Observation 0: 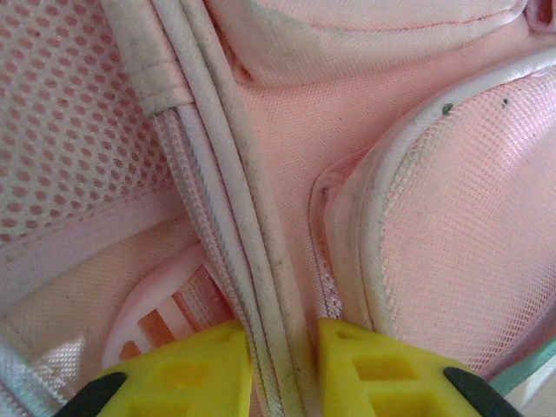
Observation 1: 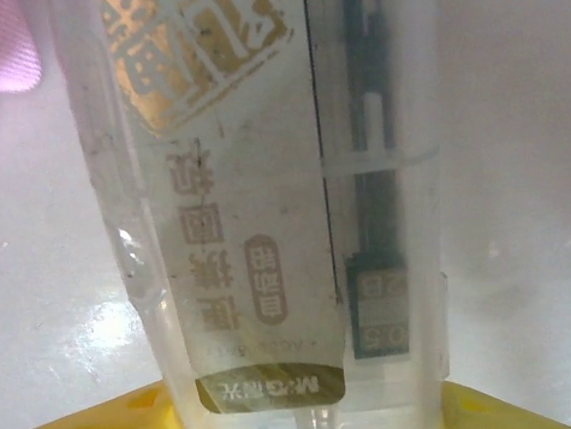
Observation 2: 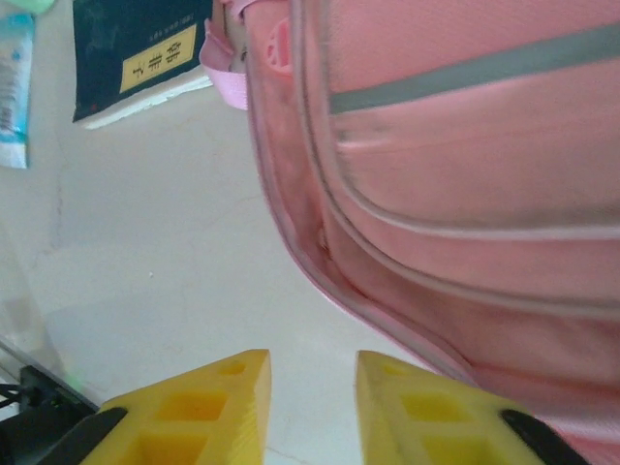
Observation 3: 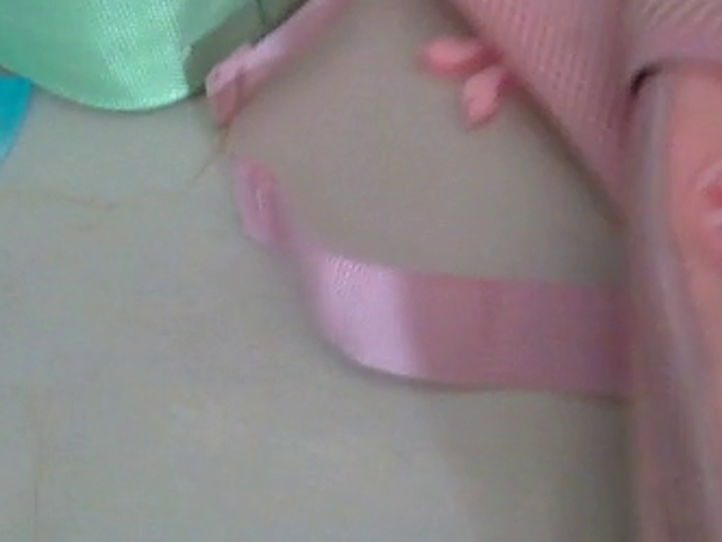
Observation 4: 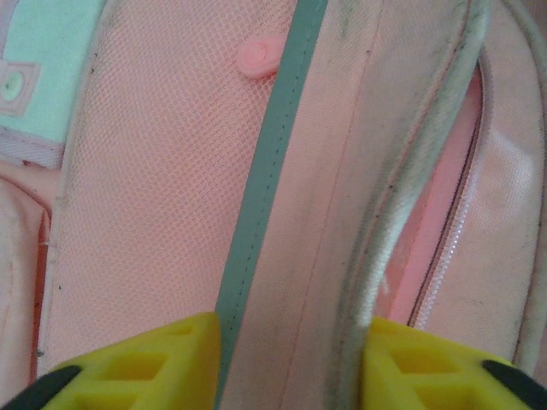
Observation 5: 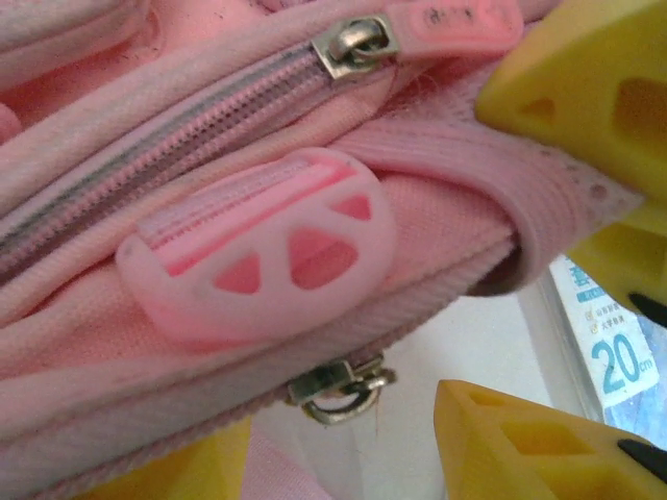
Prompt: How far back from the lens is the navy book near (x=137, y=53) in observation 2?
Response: around 32.0 centimeters

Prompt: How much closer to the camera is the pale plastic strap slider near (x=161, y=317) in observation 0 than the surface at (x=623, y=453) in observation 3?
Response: 12.0 centimeters

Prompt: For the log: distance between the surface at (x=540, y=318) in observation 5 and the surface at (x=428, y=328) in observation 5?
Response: around 6.9 centimeters

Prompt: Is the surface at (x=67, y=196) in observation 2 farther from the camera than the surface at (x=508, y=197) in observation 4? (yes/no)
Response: yes

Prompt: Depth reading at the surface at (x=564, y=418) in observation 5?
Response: around 7.2 centimeters

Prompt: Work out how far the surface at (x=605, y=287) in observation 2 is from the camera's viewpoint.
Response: around 12.4 centimeters

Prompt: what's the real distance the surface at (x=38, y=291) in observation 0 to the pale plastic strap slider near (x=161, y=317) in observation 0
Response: around 2.5 centimeters

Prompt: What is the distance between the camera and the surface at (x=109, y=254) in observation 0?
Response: around 7.5 centimeters

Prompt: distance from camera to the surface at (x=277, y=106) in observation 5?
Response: around 6.1 centimeters

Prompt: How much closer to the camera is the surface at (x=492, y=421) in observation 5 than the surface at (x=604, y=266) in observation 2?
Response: 5.2 centimeters

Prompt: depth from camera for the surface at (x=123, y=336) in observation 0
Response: around 7.6 centimeters

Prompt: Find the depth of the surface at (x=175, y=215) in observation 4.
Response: around 12.3 centimeters

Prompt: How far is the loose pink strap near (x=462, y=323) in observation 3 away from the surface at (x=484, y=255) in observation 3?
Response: around 2.2 centimeters

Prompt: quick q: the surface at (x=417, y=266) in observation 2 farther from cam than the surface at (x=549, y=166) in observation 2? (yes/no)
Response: yes

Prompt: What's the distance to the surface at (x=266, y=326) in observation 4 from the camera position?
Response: around 10.6 centimeters

